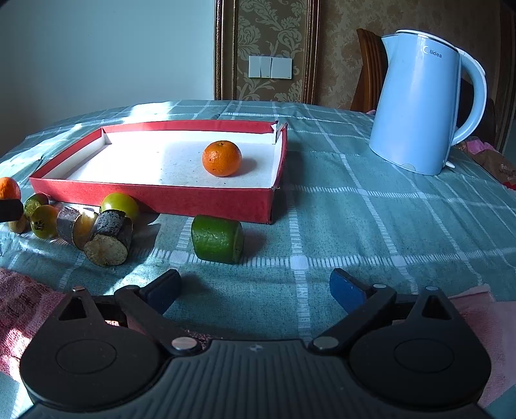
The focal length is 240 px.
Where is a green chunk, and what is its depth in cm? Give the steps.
Location: (217, 239)
Opposite edges: (213, 261), (220, 217)
Apparent size = √((220 − 213)² + (261 − 217)²) = 45 px
Physical size ≈ 3.1 cm
Depth = focal length × physical size / apparent size = 240 × 3.1 / 45 = 16.5 cm
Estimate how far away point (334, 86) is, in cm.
95.2
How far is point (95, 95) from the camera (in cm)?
75.1
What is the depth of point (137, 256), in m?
0.172
